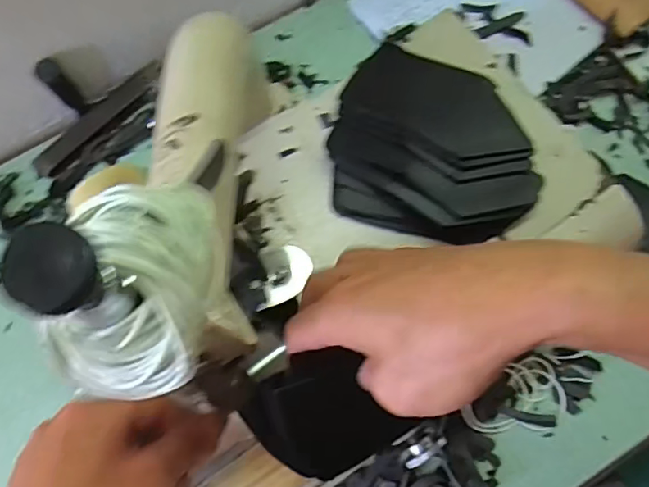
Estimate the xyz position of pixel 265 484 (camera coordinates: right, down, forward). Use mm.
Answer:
(-35, 144, 313)

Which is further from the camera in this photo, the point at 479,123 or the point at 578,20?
the point at 578,20

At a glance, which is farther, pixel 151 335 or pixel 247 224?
pixel 247 224

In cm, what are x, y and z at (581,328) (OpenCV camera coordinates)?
(8.6, 2.8, 17.4)

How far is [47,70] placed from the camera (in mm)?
481

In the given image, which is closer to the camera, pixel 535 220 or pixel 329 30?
pixel 535 220

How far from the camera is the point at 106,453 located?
0.249 m

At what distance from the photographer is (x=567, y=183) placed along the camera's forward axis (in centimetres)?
36.0

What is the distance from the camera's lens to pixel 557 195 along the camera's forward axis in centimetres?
35.8

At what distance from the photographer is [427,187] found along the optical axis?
336mm

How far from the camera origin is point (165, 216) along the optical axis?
6.48 inches

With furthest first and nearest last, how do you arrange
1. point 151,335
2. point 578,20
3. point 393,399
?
point 578,20
point 393,399
point 151,335

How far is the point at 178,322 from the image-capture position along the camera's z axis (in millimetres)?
159

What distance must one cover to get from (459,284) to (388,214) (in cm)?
15.6

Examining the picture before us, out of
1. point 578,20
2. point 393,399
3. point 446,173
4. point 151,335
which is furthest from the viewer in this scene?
point 578,20

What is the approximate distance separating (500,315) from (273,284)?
0.186 metres

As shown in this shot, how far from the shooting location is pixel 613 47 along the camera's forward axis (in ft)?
1.854

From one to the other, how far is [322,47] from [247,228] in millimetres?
302

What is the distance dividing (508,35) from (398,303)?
47.8 cm

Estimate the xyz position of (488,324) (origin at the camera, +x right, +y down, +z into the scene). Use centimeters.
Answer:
(5.8, 2.9, 18.6)

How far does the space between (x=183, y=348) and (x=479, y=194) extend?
0.780ft

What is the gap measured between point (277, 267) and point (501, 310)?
0.189 meters

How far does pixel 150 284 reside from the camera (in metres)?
0.155
